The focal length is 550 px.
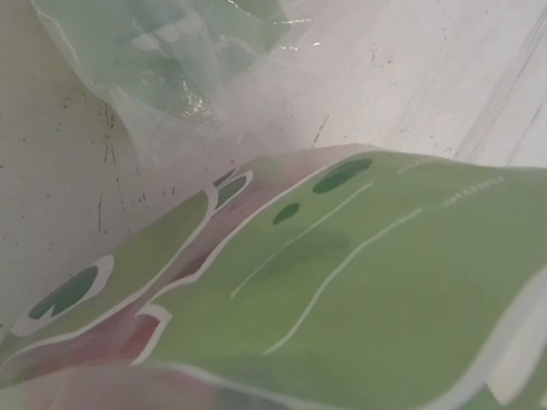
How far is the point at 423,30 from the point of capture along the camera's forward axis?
0.417 metres

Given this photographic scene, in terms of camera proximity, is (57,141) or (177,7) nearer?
(57,141)

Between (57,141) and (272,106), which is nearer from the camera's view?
(57,141)

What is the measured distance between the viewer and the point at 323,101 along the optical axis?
372mm

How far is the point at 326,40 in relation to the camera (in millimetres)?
375

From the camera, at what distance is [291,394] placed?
0.433ft

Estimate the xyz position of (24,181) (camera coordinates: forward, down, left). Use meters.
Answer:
(0.286, -0.013, 0.131)

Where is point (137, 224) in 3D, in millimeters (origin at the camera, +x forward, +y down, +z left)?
(313, 8, 77)

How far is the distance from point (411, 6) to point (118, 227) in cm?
26.9

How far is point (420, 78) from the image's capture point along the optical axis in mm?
412

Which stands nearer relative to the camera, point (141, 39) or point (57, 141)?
point (57, 141)

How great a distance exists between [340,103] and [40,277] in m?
0.214

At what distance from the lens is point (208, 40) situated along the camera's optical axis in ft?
1.097

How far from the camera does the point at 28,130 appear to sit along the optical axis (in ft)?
0.941

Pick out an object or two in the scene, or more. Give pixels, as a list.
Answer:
- green cartoon creature [372,297]

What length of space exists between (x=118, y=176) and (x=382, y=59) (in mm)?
208

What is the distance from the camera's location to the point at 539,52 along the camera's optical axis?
0.475 meters

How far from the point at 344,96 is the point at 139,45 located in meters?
0.146
